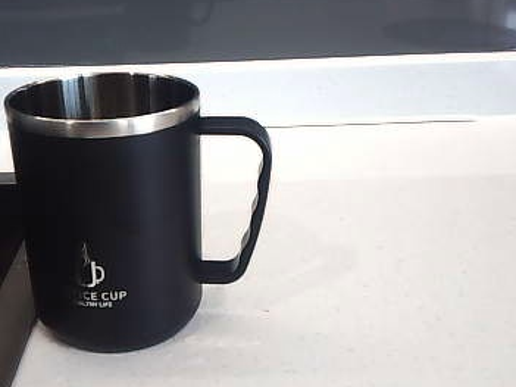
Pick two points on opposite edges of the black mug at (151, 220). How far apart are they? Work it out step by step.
Real span: about 12.1 cm
Endpoints: (129, 72), (170, 337)
Span in pixels = sqrt((170 - 129)^2 + (337 - 72)^2) = 268 px
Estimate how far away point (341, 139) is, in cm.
56.2
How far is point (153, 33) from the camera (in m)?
0.587
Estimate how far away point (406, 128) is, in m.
0.575
